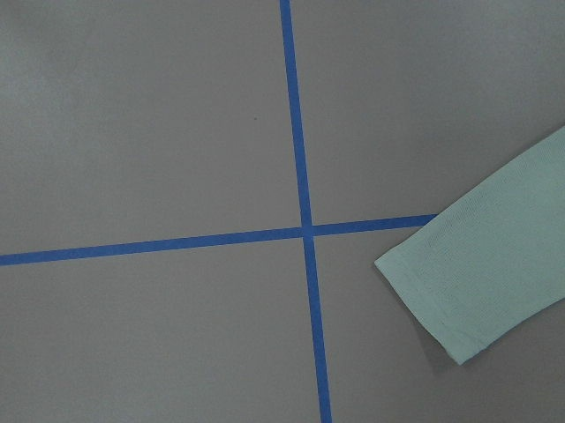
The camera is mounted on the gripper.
> How far is the spot at (26, 44) from where the picture was taken?
40.9 cm
> From the camera, how far is the spot at (516, 180)?
38.7 cm
> Give the depth of the spot at (293, 178) relative to the camera.
39.3 cm
> How far is the spot at (11, 114) from where the picture was taken?
40.3 cm
> For this image, determine the depth of the spot at (285, 215).
39.0 cm
